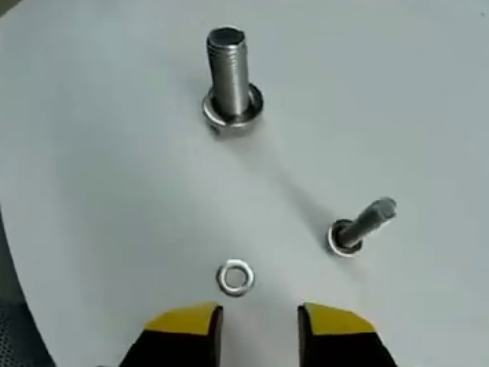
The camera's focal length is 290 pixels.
For an observer opposite the camera and looking at it, does the large white round worktop near (474, 54) appear to the right of the small washer near (234, 278)? Return JSON.
=> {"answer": "no"}
If the thinner bolt near (361, 224) and the large white round worktop near (474, 54) were lined up directly in front of the lens without changing how far each is from it, which would be at least partly hidden, the thinner bolt near (361, 224) or the large white round worktop near (474, 54)? Return JSON.
=> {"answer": "the large white round worktop"}
If you faced the camera, which of your ears, left or right, would be farther from the large white round worktop near (474, 54)? Return JSON.
=> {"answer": "right"}
In this photo, which way should my eyes move to go from the thinner bolt near (361, 224) to the small washer near (234, 278), right or left? Return JSON.
=> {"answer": "left"}
If the gripper traveled in a straight line from the camera to each object, which trip would be longer, the large white round worktop near (474, 54) or the small washer near (234, 278)? Return JSON.
=> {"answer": "the large white round worktop"}
If a laser dot intended for the thick threaded stud near (229, 80) fell on the thinner bolt near (361, 224), would the dot be off to the left or right of where it should be? Return JSON.
=> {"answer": "right"}
